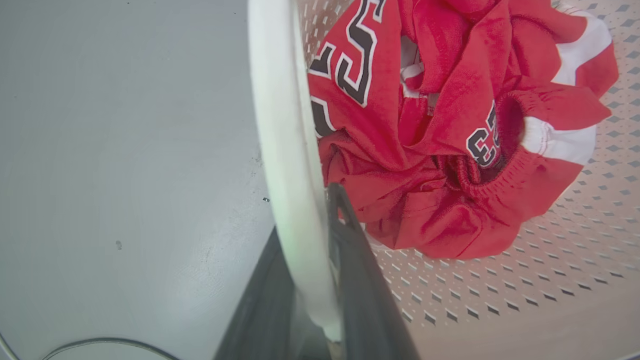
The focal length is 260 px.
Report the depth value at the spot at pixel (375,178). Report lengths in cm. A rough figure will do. ~20 centimeters
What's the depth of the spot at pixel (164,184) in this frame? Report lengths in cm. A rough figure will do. ~35 centimeters
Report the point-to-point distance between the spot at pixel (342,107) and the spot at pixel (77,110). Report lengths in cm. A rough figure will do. ~48 centimeters
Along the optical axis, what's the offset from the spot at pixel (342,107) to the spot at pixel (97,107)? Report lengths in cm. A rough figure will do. ~23 centimeters
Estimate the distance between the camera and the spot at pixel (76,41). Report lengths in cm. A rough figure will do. ~41 centimeters
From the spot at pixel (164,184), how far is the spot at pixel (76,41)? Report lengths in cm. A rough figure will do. ~31 centimeters
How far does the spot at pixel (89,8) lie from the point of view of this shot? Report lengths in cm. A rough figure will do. ~41 centimeters
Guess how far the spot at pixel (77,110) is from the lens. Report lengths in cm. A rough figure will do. ~42 centimeters
